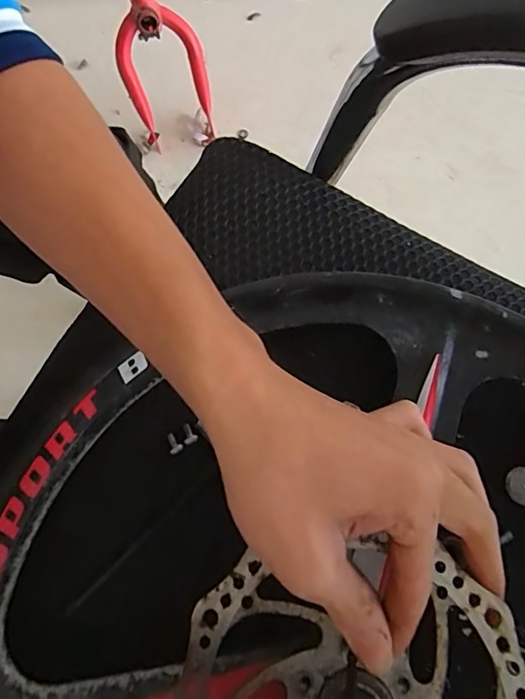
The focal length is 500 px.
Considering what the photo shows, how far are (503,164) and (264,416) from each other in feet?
2.678

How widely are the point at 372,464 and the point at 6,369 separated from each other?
2.480 ft

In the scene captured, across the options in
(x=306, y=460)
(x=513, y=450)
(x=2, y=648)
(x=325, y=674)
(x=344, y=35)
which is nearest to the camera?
(x=306, y=460)

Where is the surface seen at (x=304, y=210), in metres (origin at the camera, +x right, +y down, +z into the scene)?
(0.030, -0.100, 0.348)

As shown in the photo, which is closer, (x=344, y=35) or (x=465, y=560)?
(x=465, y=560)

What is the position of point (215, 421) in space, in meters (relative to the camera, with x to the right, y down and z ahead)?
(-0.019, 0.027, 0.206)

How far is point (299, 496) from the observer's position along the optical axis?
19.5 centimetres

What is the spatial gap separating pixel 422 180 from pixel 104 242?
778mm

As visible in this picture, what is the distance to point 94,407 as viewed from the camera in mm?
310

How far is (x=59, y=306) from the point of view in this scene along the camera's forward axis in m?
0.854

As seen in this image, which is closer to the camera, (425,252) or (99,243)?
(99,243)

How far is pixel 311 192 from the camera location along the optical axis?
35.2 cm

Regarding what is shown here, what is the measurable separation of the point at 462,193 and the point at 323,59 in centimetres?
35.9

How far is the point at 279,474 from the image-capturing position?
197mm

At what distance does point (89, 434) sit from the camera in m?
0.310

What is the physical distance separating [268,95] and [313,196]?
0.677 metres

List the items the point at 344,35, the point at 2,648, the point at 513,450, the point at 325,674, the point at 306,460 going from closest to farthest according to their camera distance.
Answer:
the point at 306,460, the point at 325,674, the point at 2,648, the point at 513,450, the point at 344,35

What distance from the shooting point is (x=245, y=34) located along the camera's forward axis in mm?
897

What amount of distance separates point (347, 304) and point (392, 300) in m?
0.027

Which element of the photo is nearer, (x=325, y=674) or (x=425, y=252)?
(x=325, y=674)

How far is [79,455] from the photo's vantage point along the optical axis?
0.307 meters

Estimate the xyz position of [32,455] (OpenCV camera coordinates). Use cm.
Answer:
(-13.0, 5.7, 30.0)

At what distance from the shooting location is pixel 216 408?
0.204 m
